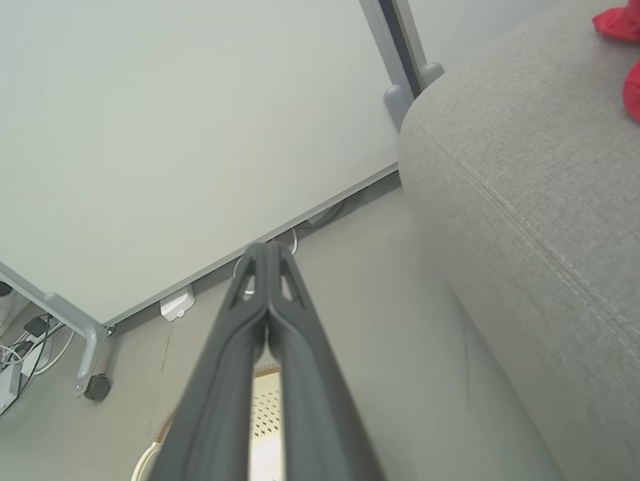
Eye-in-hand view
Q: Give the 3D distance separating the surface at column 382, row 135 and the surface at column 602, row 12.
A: 19.2 in
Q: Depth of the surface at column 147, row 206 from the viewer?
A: 29.9 in
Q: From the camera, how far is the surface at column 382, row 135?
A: 31.0 in
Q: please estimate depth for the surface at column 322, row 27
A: 24.9 in
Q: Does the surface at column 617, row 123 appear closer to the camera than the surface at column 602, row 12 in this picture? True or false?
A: true
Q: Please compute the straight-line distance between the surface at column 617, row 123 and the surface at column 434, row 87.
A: 8.7 in
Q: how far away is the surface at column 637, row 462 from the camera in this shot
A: 7.3 in
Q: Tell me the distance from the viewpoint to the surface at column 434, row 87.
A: 17.2 in
